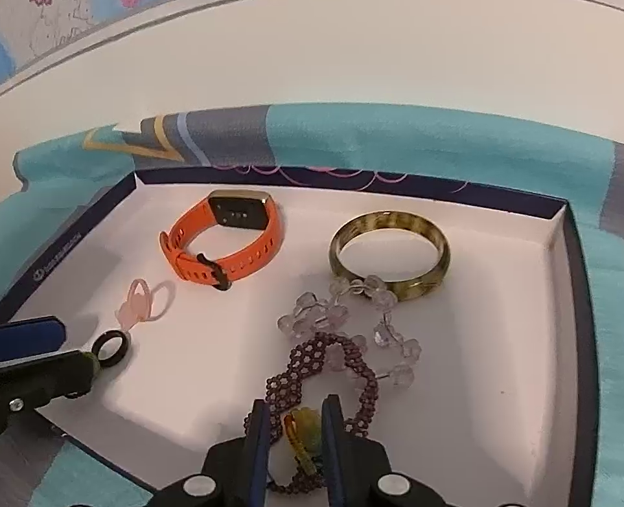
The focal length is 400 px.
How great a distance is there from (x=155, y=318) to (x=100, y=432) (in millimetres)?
69

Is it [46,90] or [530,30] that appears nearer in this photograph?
[530,30]

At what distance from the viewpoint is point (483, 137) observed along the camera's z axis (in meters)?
0.240

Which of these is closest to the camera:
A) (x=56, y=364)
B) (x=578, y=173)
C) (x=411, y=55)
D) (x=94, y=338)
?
(x=56, y=364)

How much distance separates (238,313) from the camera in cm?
19.0

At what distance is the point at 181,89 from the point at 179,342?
0.250 m

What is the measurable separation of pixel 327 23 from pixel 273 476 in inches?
10.85

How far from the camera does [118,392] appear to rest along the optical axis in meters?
0.162

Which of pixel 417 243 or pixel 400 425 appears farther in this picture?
pixel 417 243

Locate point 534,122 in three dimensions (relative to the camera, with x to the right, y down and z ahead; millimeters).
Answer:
(149, -93, 229)

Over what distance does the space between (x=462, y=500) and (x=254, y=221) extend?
0.598 feet

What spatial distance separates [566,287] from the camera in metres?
0.156

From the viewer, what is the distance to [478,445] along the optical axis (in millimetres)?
122

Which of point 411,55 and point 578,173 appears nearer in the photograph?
point 578,173

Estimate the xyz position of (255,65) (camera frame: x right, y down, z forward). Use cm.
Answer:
(-4.3, -15.2, 29.1)

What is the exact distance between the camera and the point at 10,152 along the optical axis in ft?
1.639

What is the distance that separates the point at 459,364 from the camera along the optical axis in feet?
0.492

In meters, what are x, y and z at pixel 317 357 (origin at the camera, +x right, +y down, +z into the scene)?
(0.003, 0.042, 0.156)

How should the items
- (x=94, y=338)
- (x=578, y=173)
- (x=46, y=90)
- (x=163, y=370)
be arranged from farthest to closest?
(x=46, y=90), (x=578, y=173), (x=94, y=338), (x=163, y=370)

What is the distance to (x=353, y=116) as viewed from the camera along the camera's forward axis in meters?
0.274

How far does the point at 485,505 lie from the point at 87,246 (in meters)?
0.277

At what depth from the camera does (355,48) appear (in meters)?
0.255

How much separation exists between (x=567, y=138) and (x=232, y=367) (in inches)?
9.76
